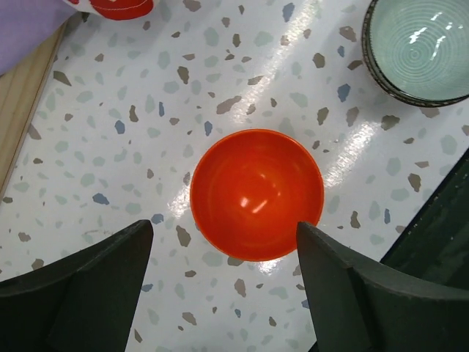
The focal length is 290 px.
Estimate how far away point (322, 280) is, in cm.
10.3
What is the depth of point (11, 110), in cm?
31.1
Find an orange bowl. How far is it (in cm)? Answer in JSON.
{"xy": [256, 185], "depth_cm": 28.4}
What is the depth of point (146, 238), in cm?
13.7
